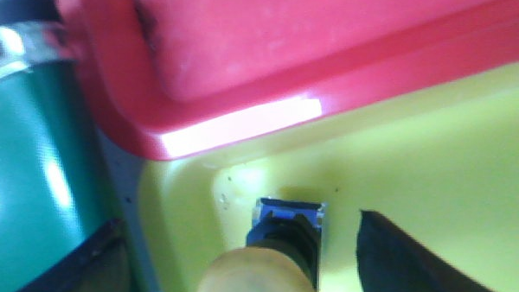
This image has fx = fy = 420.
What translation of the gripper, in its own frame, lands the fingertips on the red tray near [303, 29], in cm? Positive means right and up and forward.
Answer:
(2.4, 4.8, 9.2)
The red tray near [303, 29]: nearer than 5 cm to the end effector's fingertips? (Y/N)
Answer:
N
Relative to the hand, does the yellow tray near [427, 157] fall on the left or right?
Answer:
right
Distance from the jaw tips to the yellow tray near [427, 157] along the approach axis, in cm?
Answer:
6.6
